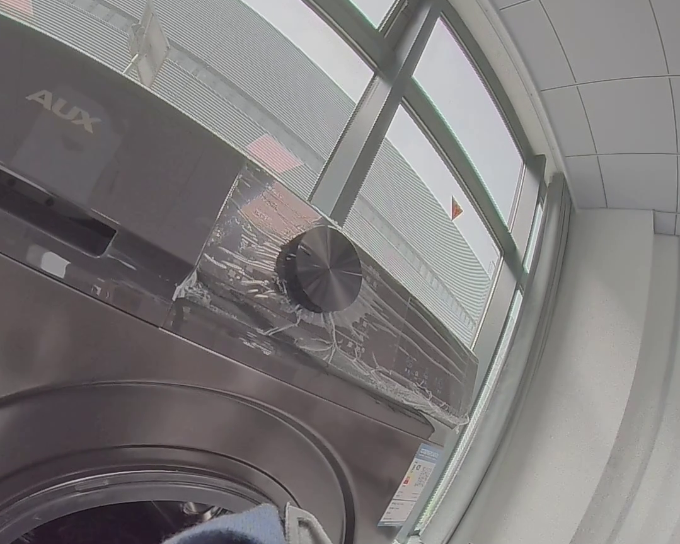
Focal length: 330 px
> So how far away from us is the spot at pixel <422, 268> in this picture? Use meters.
Roughly 1.63 meters.
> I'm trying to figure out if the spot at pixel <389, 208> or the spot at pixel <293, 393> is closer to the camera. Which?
The spot at pixel <293, 393> is nearer.
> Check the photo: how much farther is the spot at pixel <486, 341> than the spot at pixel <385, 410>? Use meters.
About 1.77 meters.
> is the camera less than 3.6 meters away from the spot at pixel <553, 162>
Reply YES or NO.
YES
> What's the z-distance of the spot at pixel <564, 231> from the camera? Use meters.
2.42 meters from the camera.
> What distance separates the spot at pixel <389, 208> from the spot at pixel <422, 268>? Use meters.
Roughly 0.38 meters in a straight line.
